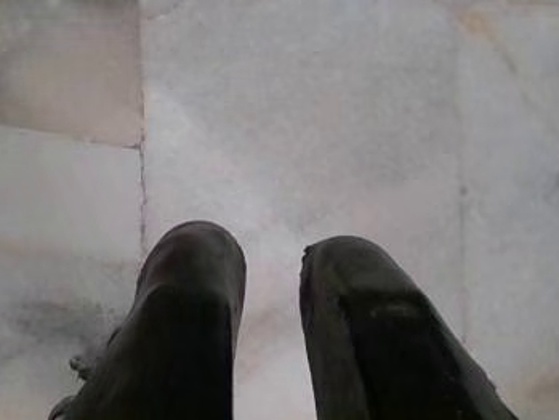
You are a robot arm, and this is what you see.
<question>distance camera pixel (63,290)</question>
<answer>621 mm</answer>
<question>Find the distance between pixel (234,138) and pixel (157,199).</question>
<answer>98 mm</answer>
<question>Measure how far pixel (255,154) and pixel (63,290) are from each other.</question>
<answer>233 mm</answer>
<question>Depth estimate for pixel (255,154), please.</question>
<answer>652 mm</answer>
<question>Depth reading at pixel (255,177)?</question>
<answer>651 mm</answer>
